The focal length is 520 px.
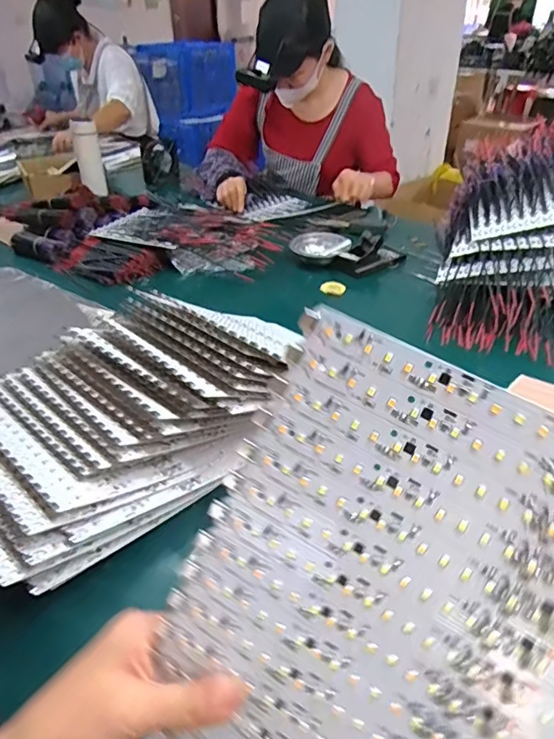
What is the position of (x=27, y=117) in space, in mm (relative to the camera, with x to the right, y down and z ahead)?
(-1087, -1098, 2259)

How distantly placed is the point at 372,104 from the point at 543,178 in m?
0.636

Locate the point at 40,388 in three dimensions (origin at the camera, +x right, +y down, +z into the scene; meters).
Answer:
(-0.292, 0.023, 0.639)

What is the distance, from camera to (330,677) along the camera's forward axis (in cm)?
23.9

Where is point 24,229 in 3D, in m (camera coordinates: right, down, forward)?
(-0.622, -0.343, 1.276)

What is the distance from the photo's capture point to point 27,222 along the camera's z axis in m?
1.272

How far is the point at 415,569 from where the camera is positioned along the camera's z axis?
228 mm

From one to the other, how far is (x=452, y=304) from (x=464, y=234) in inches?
8.24

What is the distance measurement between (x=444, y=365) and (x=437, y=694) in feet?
0.463

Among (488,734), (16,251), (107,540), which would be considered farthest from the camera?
(16,251)

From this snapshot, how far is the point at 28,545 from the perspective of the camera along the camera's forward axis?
0.471 meters

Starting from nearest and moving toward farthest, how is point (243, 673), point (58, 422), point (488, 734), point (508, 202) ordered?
point (488, 734) < point (243, 673) < point (58, 422) < point (508, 202)

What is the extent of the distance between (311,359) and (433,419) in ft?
0.201

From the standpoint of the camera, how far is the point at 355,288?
3.638 feet

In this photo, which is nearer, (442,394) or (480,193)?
(442,394)

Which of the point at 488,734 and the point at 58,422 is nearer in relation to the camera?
the point at 488,734

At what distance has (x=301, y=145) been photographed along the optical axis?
155.2cm

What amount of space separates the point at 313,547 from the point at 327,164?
4.901ft

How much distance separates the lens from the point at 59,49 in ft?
7.176

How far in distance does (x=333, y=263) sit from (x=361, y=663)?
0.964m

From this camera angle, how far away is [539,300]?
886mm

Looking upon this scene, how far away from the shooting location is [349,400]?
0.241m

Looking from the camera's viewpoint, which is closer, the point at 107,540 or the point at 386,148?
the point at 107,540
